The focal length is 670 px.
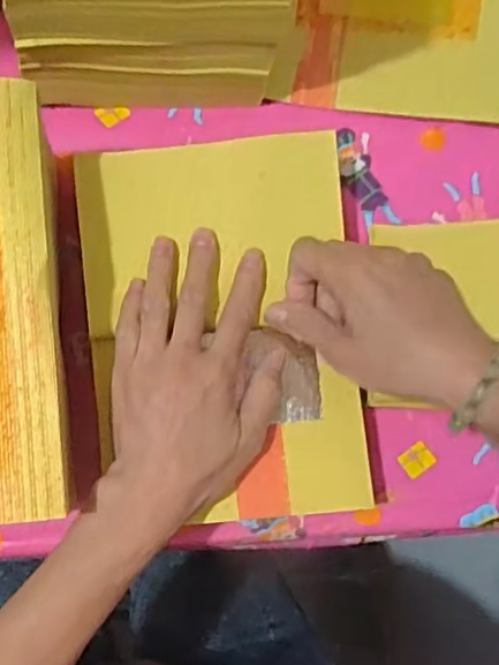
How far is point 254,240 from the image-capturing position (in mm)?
424

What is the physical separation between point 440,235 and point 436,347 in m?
0.136

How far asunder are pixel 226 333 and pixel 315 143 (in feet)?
0.427

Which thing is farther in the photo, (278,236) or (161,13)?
(278,236)

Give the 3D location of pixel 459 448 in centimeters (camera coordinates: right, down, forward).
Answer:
(13.5, 7.8, 45.3)

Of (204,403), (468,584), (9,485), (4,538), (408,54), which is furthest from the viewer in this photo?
(468,584)

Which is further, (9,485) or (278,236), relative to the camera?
(278,236)

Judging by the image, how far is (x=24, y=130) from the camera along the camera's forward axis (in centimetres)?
35.0

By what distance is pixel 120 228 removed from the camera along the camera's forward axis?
0.412m

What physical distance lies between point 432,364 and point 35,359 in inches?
7.73

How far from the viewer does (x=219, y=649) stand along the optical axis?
0.542m

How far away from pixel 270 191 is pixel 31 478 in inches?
8.83

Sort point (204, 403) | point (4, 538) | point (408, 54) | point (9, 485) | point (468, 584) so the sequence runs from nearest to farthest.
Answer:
point (9, 485), point (204, 403), point (4, 538), point (408, 54), point (468, 584)

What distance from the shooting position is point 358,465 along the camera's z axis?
15.96 inches

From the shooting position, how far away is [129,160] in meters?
0.416

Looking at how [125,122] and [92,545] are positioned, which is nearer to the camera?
[92,545]

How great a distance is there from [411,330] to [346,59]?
239 mm

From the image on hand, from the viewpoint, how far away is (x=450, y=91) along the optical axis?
1.646 feet

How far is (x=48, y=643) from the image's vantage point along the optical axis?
12.28 inches

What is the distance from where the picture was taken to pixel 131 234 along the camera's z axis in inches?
16.27

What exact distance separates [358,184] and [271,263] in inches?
4.09

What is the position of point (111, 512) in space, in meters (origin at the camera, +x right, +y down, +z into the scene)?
(-0.075, 0.098, 0.345)

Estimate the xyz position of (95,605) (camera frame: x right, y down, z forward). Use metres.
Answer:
(-0.080, 0.142, 0.326)
